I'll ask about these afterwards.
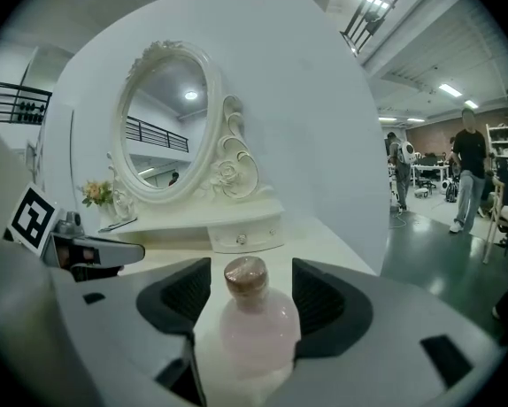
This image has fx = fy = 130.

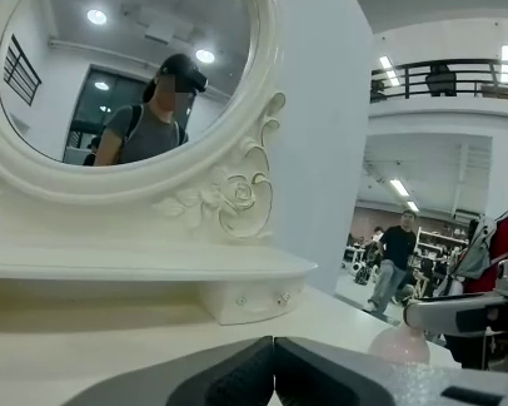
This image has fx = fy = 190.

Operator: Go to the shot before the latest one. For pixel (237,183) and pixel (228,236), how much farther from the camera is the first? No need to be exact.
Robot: Approximately 4 in.
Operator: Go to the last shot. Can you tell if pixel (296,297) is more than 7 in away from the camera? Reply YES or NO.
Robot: YES.
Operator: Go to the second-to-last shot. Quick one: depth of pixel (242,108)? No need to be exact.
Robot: Approximately 14 in.
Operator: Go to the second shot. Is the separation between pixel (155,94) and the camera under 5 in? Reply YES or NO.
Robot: NO.
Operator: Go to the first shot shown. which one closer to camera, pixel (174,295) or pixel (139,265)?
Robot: Pixel (174,295).
